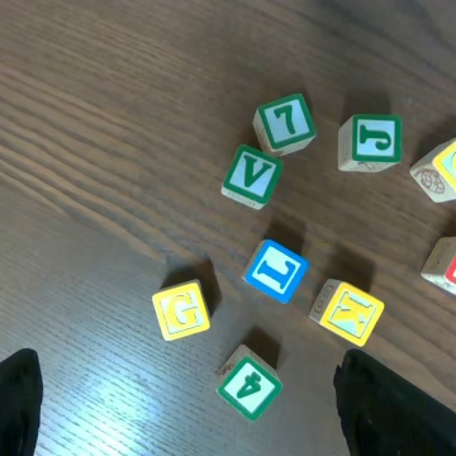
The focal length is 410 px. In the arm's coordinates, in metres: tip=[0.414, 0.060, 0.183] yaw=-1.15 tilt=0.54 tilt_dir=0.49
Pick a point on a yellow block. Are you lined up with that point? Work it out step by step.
Yellow block: at (180, 309)
Spot straight below the gripper: (192, 305)
Gap right in the image ≈ -0.008 m
Gap up in the image ≈ -0.003 m
Image right, in the arm's axes = (cos(yaw), sin(yaw)) = (cos(-1.15), sin(-1.15)) = (0.408, -0.913)
Image up, in the arm's axes = (-sin(yaw), cos(yaw)) = (0.913, 0.408)
Move = gap right × image right + gap up × image up = -0.008 × (0.408, -0.913) + (-0.003) × (0.913, 0.408) = (-0.006, 0.006) m
Target = tip + move = (0.414, 0.060) + (-0.006, 0.006) = (0.408, 0.066) m
Distance to move = √((-0.006)² + 0.006²) = 0.008 m
Lined up (within 0.02 m)? 0.008 < 0.02, so yes
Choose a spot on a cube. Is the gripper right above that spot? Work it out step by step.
Cube: at (281, 120)
Spot straight below the gripper: (192, 305)
Gap right in the image ≈ 0.055 m
Gap up in the image ≈ 0.115 m
Image right, in the arm's axes = (cos(yaw), sin(yaw)) = (cos(-1.15), sin(-1.15)) = (0.408, -0.913)
Image up, in the arm's axes = (-sin(yaw), cos(yaw)) = (0.913, 0.408)
Move = gap right × image right + gap up × image up = 0.055 × (0.408, -0.913) + 0.115 × (0.913, 0.408) = (0.127, -0.003) m
Target = tip + move = (0.414, 0.060) + (0.127, -0.003) = (0.541, 0.057) m
Distance to move = √(0.127² + (-0.003)²) = 0.127 m
Lined up (within 0.02 m)? 0.127 ≥ 0.02, so no
